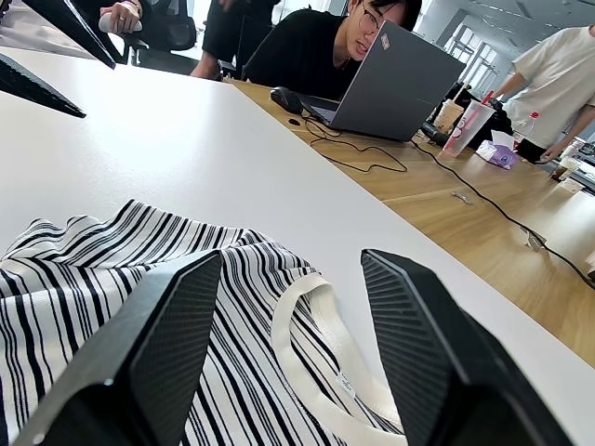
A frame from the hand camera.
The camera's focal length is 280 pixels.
Checking: how far is the spot at pixel (264, 393) from my camera right now? approximately 0.18 m
Kindly provide the distance between the spot at pixel (481, 230) and the spot at pixel (97, 158). approximately 0.64 m
Who's farther from the camera here, the spot at pixel (224, 246) or the spot at pixel (97, 158)? the spot at pixel (97, 158)
